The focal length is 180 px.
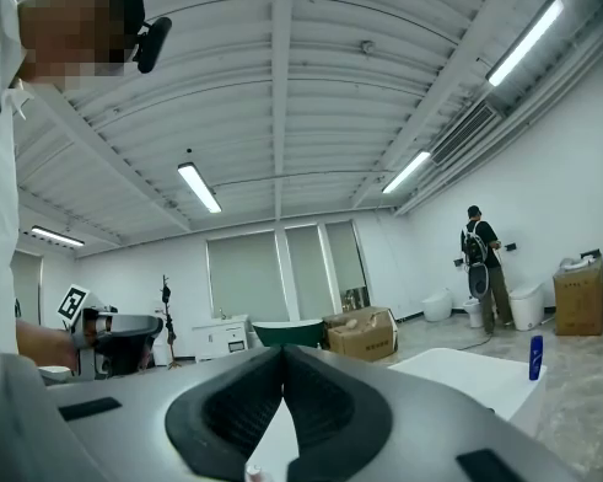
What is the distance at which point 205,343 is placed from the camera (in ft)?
9.204

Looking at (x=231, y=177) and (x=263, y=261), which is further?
(x=263, y=261)

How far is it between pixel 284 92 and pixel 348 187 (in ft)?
8.344

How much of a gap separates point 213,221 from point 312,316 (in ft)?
9.735

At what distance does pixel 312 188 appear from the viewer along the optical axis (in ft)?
11.507

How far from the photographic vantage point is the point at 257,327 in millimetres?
2968

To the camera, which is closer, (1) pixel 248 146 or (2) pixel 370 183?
(1) pixel 248 146

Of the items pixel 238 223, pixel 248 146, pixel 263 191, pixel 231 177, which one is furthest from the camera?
pixel 238 223

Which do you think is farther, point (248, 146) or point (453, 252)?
point (453, 252)

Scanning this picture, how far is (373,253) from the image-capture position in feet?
13.870

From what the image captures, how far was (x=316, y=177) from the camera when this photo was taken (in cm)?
316.1

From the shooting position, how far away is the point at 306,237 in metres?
4.248

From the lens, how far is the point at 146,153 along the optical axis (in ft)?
5.550

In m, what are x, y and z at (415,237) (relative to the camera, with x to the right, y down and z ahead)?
(2.872, -0.106, 4.353)

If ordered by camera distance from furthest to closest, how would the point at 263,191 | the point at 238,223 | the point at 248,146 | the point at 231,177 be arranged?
the point at 238,223 → the point at 263,191 → the point at 231,177 → the point at 248,146

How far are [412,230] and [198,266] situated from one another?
5232 mm

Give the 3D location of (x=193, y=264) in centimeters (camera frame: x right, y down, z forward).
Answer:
(-237.4, 51.0, 365.0)

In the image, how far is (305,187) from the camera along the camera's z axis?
3427 millimetres

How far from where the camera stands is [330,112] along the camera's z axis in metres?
1.911

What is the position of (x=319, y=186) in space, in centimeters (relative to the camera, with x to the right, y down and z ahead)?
(35.4, -103.2, 346.2)

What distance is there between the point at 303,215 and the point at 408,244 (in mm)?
2695

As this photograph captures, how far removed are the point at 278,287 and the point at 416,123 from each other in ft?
12.089

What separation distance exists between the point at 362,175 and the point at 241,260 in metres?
3.012
